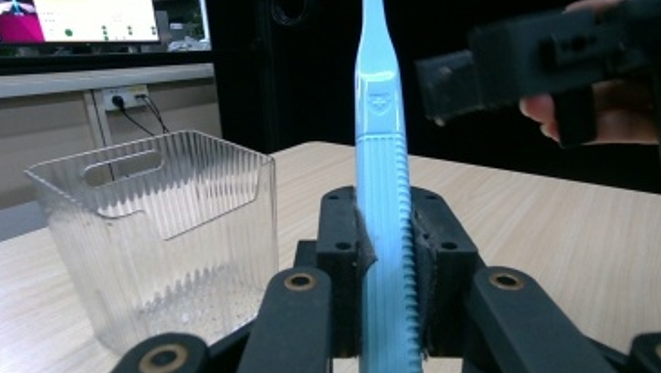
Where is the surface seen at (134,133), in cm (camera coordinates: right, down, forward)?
(-75.8, -20.7, 155.9)

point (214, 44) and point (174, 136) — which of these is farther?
point (214, 44)

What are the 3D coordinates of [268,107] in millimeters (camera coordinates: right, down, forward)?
(-227, -292, 1475)

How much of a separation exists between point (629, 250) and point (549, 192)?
0.136 metres

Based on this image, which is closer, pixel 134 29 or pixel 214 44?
pixel 214 44

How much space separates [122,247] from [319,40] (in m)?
1.235

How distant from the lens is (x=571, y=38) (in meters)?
0.118

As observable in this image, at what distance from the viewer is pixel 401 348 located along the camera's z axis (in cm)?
7.2

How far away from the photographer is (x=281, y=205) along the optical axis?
45.3 cm

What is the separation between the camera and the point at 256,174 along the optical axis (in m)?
0.268

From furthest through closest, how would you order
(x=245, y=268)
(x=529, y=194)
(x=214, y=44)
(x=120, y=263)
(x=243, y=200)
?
1. (x=214, y=44)
2. (x=529, y=194)
3. (x=243, y=200)
4. (x=245, y=268)
5. (x=120, y=263)

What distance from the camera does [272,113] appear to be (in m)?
1.467

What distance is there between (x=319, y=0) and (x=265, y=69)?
31.4 centimetres

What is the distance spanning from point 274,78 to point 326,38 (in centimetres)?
24.4

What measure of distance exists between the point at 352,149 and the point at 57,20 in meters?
1.461

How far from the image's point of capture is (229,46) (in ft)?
4.444

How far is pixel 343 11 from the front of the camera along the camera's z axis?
1225mm

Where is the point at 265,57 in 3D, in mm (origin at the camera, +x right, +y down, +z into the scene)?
(-229, -458, 1409)

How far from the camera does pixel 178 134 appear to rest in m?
0.290

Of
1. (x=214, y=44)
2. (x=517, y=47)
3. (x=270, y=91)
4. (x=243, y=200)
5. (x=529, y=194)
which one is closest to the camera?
(x=517, y=47)

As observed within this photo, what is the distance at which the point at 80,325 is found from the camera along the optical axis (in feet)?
0.894

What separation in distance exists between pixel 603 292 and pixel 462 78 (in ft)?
0.736

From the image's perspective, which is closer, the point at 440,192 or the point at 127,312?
the point at 127,312
